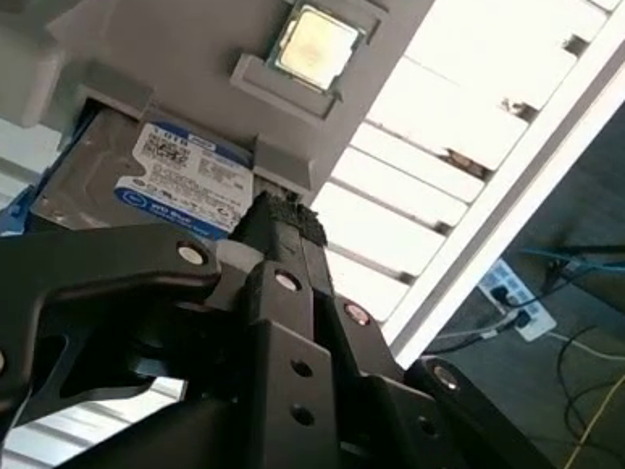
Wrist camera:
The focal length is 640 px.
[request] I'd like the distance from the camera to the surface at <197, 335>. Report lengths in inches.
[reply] 4.4 in
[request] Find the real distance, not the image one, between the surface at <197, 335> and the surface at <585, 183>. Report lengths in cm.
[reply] 133.5 cm
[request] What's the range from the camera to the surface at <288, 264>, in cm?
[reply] 13.9 cm
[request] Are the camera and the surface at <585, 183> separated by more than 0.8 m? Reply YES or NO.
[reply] YES
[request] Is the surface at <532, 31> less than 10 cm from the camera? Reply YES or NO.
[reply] NO
